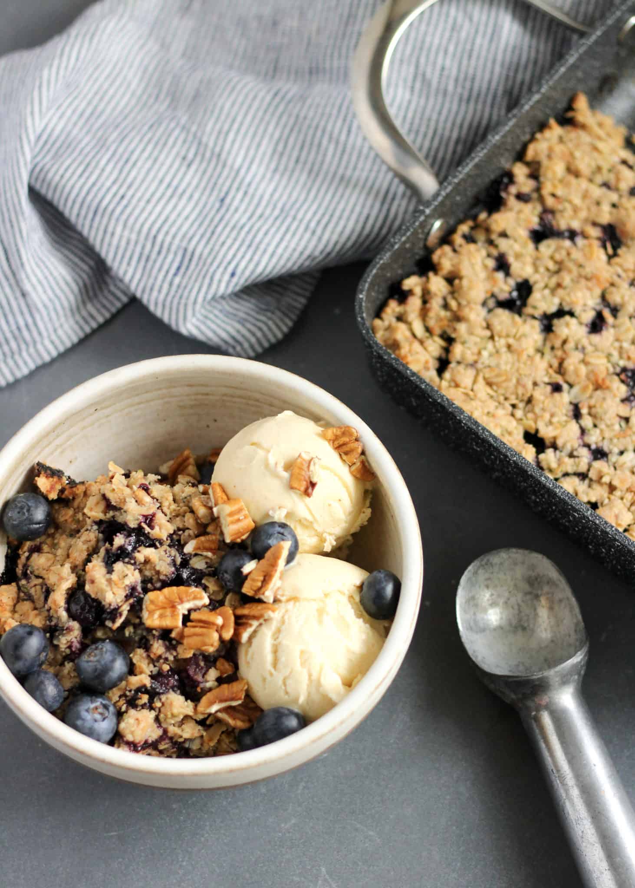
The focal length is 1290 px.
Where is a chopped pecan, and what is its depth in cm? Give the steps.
Position in the image: (171, 605)
Endpoints: (142, 617), (204, 592)
Size in the image = sqrt((204 - 142)**2 + (617 - 592)**2) = 67 px
Real size ~ 2.1 cm
Distance = focal length * real size / size in the image = 1290 * 2.1 / 67 = 40.4 cm
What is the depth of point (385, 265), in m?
0.496
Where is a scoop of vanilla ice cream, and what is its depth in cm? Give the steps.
Position in the image: (311, 639)
Endpoints: (279, 705), (347, 561)
Size in the image = sqrt((347 - 279)**2 + (705 - 561)**2) = 159 px
Real size ~ 5.0 cm
Distance = focal length * real size / size in the image = 1290 * 5.0 / 159 = 40.6 cm
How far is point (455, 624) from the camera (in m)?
0.496
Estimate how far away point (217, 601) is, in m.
0.416
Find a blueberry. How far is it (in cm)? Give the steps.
Position in the image: (276, 725)
Endpoints: (246, 738), (301, 714)
Size in the image = sqrt((301 - 246)**2 + (738 - 714)**2) = 60 px
Real size ~ 1.8 cm
Distance = focal length * real size / size in the image = 1290 * 1.8 / 60 = 38.7 cm
